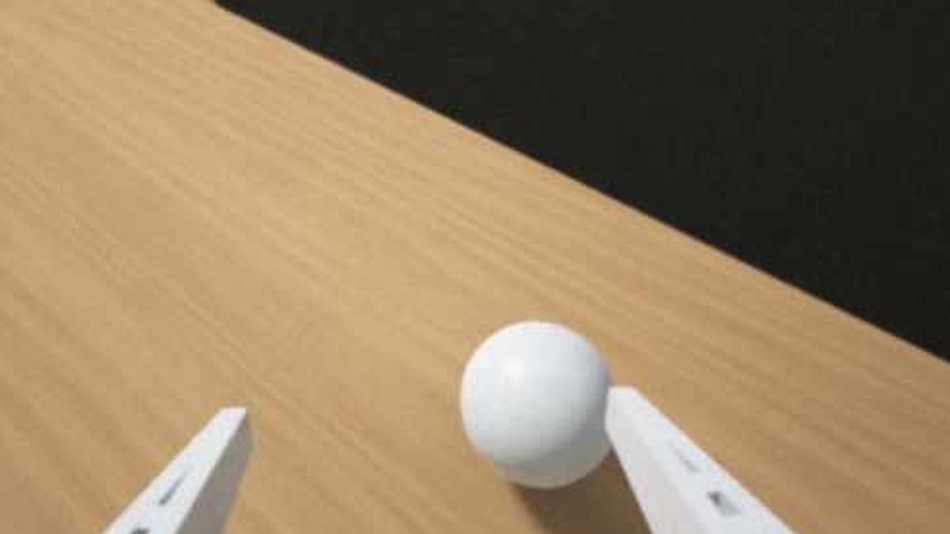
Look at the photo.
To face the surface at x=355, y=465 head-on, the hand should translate 21 mm left and 45 mm down.
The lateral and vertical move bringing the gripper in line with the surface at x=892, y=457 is 128 mm right and 41 mm down.
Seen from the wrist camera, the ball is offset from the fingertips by 24 mm right.
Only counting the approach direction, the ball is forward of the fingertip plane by 14 mm.
